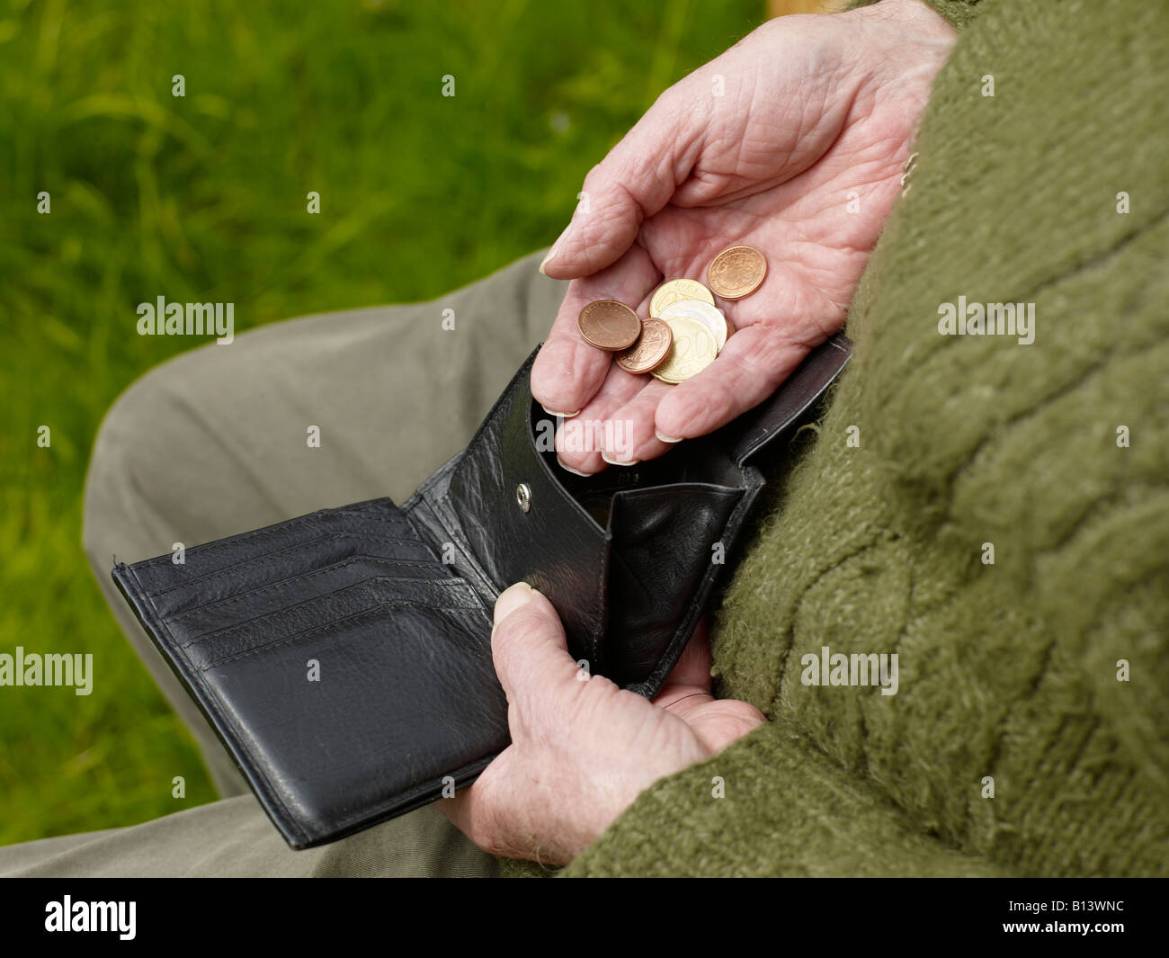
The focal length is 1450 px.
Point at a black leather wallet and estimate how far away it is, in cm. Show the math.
Location: (423, 588)
Opposite edges: (207, 711), (844, 361)
Span in pixels = sqrt((844 - 207)^2 + (711 - 361)^2) = 727 px
Real span ≈ 20.0 cm
Depth = focal length * real span / span in pixels = 1450 * 20.0 / 727 = 39.9 cm
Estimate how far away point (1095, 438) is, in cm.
28.8
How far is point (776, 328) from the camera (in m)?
0.43
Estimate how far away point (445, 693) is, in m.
0.40
